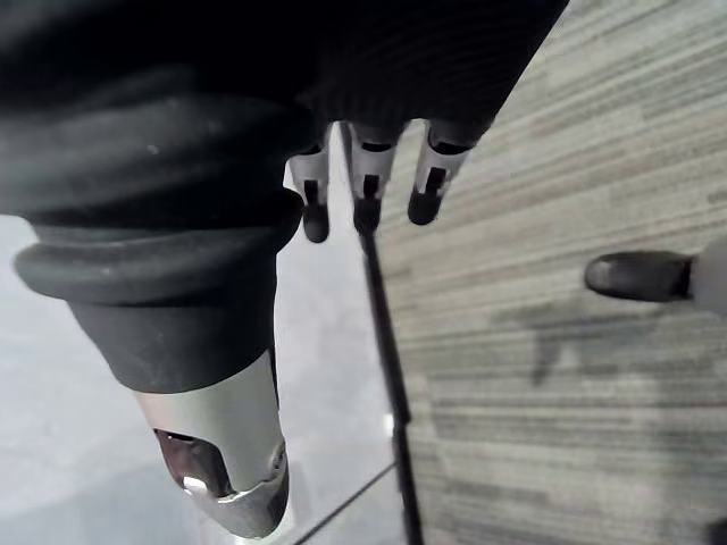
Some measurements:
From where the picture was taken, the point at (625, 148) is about 49.8 centimeters away.
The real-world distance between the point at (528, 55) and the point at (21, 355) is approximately 41.9 centimeters.
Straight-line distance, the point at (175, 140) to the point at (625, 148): 64.1 centimeters.
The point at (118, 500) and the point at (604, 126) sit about 77.1 centimeters from each other.
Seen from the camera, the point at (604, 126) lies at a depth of 51.2 centimeters.
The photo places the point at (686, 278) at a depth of 45.2 centimeters.
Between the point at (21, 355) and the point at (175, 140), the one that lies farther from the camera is the point at (21, 355).
